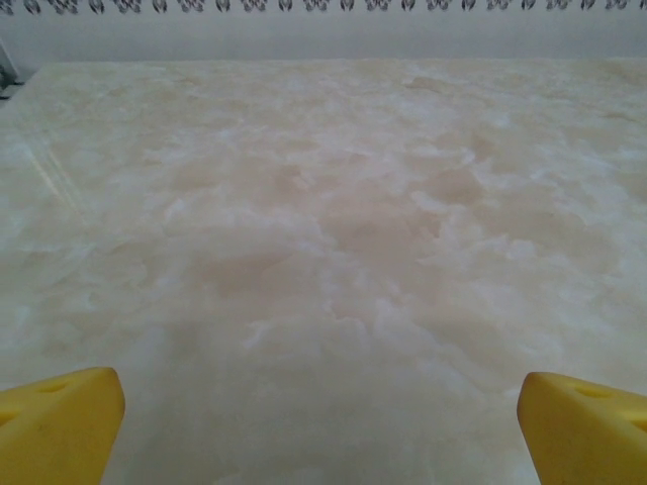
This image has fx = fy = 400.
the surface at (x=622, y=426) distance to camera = 7 cm
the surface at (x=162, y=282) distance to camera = 21 cm
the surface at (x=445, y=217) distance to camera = 24 cm
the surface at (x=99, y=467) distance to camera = 9 cm
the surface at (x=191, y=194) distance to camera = 26 cm
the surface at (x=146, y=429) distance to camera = 16 cm
